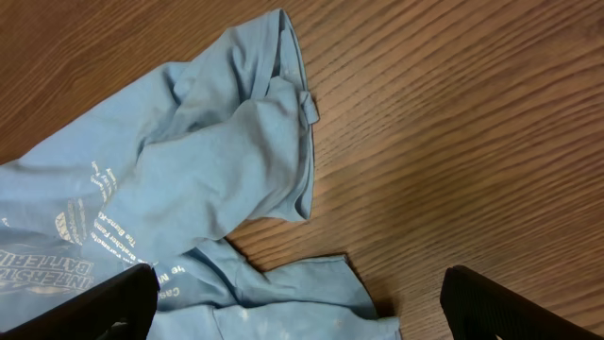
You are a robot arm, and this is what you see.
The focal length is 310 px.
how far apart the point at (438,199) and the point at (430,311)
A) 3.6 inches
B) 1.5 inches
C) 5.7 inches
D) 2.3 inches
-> A)
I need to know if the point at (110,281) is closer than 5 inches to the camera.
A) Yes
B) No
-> A)
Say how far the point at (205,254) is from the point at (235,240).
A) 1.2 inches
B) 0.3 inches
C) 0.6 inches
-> A)
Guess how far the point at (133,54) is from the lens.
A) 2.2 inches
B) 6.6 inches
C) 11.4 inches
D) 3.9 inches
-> C)
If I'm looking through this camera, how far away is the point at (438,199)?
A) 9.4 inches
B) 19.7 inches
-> A)
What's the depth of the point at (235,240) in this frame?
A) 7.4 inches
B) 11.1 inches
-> B)
